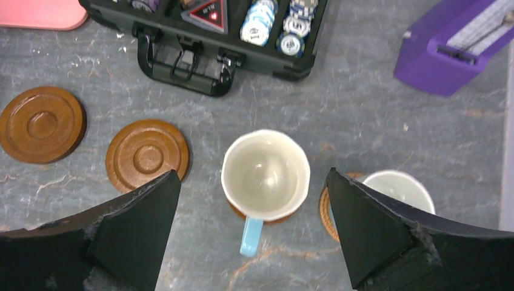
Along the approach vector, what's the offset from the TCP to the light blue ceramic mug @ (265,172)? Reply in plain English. About 4.3 in, forward only.
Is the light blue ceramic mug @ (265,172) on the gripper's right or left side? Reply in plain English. right
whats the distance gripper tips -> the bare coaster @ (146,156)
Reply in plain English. Roughly 9.8 in.
